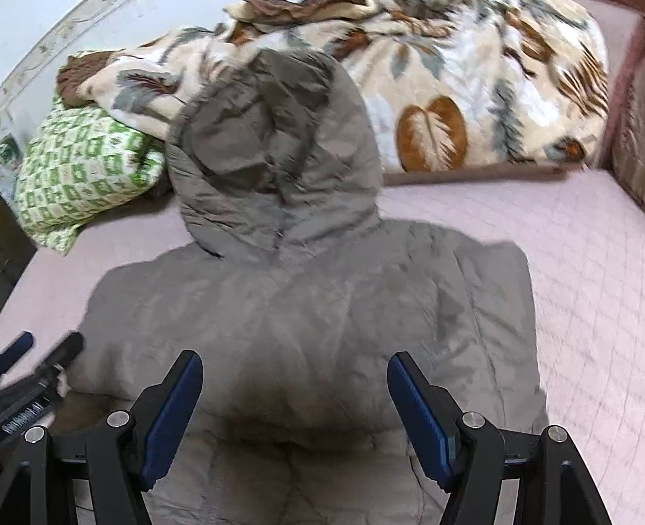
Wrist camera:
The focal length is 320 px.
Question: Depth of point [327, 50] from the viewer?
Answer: 40.2 centimetres

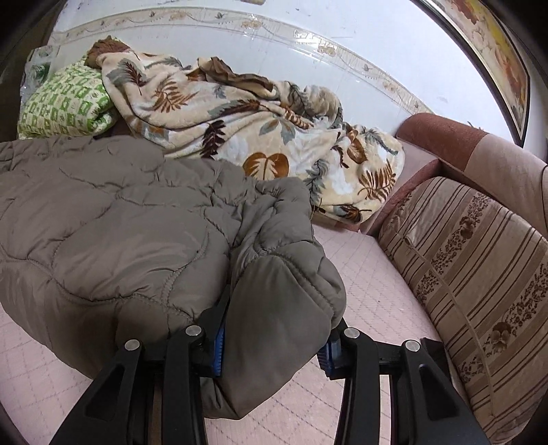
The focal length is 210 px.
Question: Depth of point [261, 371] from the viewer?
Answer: 7.6 centimetres

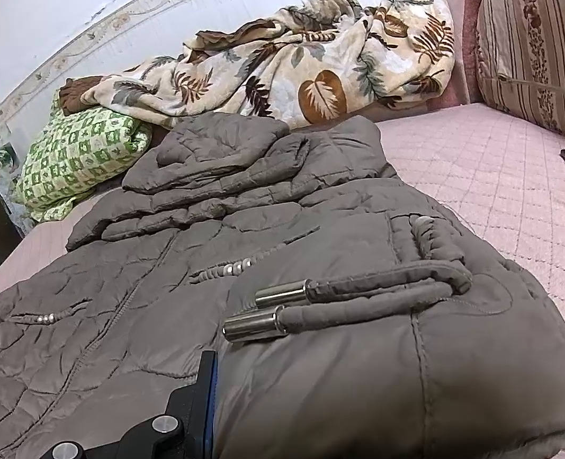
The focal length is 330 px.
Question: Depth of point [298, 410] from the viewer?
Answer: 6.3 centimetres

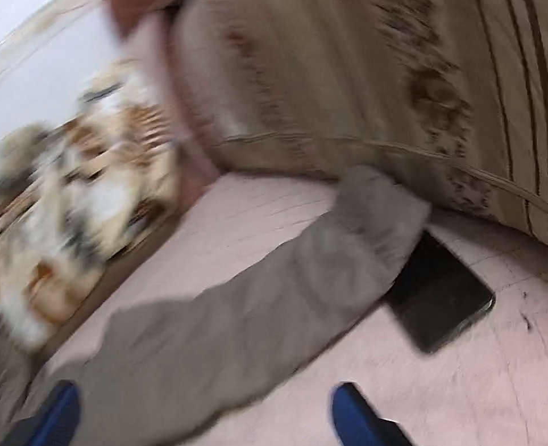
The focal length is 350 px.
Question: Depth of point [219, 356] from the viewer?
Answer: 30.6 centimetres

